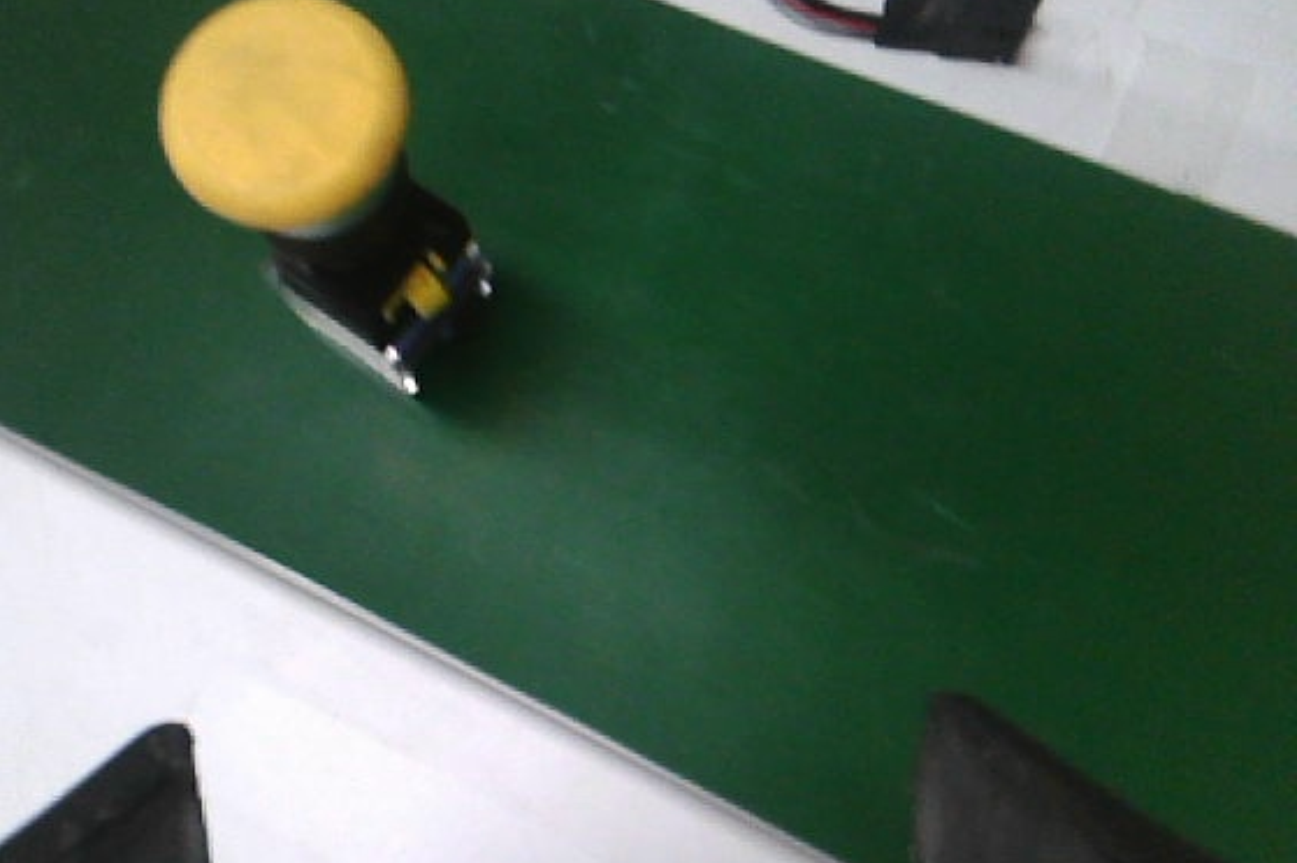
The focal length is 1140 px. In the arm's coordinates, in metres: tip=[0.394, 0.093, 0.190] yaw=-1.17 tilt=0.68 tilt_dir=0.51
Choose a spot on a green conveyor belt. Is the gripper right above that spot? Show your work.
Green conveyor belt: at (861, 402)
Going straight down, the gripper lands at: (637, 837)
Error right in the image ≈ 0.051 m
Error up in the image ≈ 0.080 m
Image right, in the arm's axes = (cos(yaw), sin(yaw)) = (cos(-1.17), sin(-1.17)) = (0.390, -0.921)
Image up, in the arm's axes = (-sin(yaw), cos(yaw)) = (0.921, 0.390)
Move = error right * image right + error up * image up = 0.051 * (0.390, -0.921) + 0.080 * (0.921, 0.390) = (0.094, -0.016) m
Target = tip + move = (0.394, 0.093) + (0.094, -0.016) = (0.488, 0.077) m
Length of the move = sqrt(0.094^2 + (-0.016)^2) = 0.095 m
Lined up (within 0.02 m)? 0.095 >= 0.02, so no
